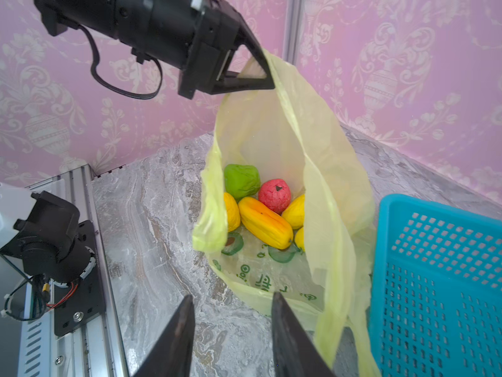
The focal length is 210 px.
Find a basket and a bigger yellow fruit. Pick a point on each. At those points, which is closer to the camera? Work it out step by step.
Basket: at (450, 315), depth ≈ 30.5 cm
Bigger yellow fruit: at (266, 224), depth ≈ 37.9 cm
Depths: 30.5 < 37.9
Closer: basket
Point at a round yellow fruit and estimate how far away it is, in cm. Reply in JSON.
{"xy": [232, 208], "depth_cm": 39.4}
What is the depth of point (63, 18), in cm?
16.7
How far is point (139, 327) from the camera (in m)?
0.323
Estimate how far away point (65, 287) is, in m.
0.358
